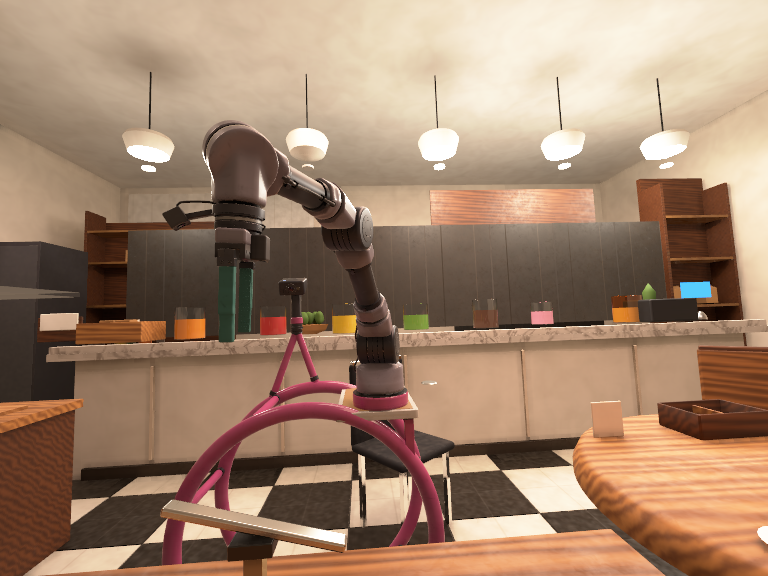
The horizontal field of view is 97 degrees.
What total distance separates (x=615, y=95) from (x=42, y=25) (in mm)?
6197

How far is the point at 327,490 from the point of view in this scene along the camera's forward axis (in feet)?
8.236

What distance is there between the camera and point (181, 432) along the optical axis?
2.917 m

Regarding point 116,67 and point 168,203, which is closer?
point 116,67

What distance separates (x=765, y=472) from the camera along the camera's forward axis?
966 mm

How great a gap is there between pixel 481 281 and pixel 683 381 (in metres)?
2.125

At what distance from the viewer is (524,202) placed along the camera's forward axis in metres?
4.236

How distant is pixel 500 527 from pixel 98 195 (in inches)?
309.08

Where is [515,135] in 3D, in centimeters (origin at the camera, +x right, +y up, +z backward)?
(204.3, 236.9, -525.9)

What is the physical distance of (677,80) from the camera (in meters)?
4.107

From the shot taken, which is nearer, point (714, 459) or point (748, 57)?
point (714, 459)

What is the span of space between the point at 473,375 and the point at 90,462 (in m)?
3.374

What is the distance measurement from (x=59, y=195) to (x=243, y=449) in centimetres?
542.6

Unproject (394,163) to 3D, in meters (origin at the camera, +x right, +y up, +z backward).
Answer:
(0.189, 2.236, -6.079)

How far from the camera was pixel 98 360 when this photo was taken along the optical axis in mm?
2922

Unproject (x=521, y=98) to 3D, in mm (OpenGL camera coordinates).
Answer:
(1766, 2434, -4348)

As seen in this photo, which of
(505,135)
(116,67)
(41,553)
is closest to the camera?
(41,553)

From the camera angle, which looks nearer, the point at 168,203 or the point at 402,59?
the point at 402,59

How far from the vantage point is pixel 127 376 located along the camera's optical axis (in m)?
2.927

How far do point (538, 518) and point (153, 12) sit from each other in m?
4.925

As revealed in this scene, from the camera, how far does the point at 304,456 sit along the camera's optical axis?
115.65 inches

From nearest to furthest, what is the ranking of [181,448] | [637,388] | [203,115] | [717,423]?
[717,423]
[181,448]
[637,388]
[203,115]

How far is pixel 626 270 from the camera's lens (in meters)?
4.195
